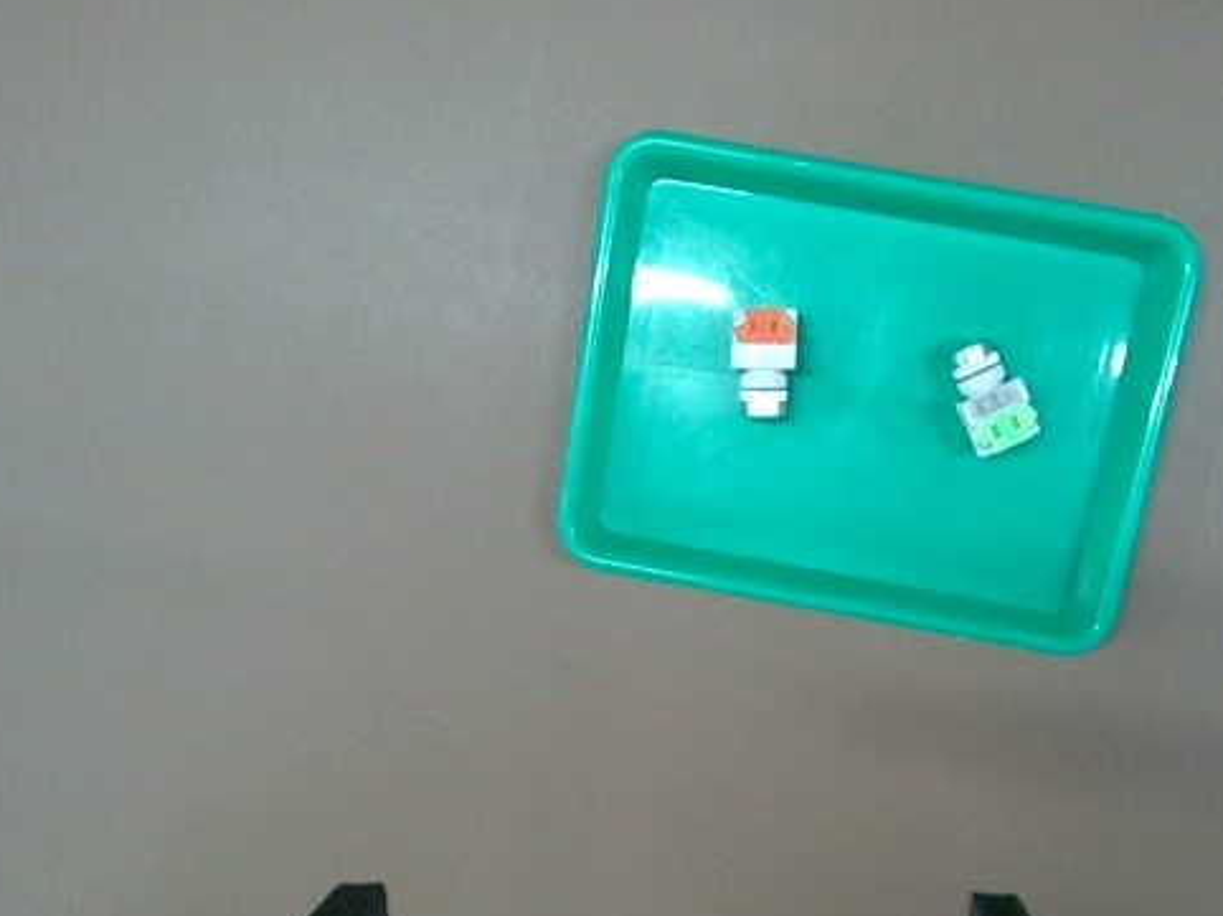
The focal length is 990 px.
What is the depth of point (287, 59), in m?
0.574
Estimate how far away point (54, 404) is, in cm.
62.1
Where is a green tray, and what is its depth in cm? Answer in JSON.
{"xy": [886, 531], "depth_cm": 60.5}
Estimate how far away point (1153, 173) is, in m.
0.557
